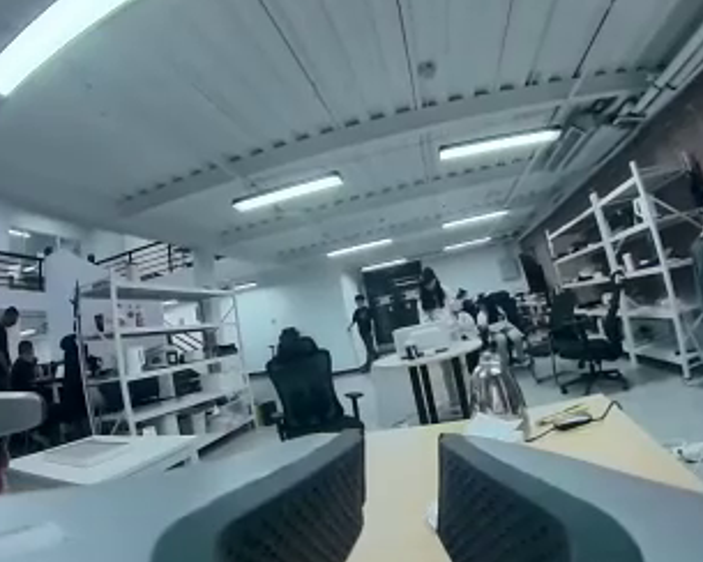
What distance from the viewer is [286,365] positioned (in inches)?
105.64

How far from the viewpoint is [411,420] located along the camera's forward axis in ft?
11.24

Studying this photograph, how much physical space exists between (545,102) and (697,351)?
100.07 inches

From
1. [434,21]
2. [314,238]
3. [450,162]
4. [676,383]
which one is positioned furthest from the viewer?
[314,238]

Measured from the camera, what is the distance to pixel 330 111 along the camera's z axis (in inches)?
106.62

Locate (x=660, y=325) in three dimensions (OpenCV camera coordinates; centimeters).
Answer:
(353.7, 57.7, 308.6)

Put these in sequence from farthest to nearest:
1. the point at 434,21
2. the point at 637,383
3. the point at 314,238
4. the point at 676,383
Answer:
the point at 314,238, the point at 637,383, the point at 676,383, the point at 434,21

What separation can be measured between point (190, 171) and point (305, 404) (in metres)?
2.46

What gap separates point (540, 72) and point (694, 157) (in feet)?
5.32

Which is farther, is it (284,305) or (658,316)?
(284,305)

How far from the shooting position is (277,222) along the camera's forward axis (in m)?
4.93

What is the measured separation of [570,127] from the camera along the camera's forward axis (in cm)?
289.0

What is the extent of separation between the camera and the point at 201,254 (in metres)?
5.02

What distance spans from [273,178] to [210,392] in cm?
258.5

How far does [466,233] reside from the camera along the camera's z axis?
192.38 inches

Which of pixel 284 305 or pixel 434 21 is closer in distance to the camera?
pixel 434 21

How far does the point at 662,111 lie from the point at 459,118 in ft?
6.81

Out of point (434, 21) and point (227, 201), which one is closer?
point (434, 21)

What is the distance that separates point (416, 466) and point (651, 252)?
3.68 metres

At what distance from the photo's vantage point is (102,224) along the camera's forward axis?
11.389 feet

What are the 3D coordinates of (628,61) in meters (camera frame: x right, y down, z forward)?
(2.327, -1.916, 2.092)

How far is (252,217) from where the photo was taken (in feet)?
15.63

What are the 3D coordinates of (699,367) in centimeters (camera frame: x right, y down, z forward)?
(305.2, 83.6, 215.6)
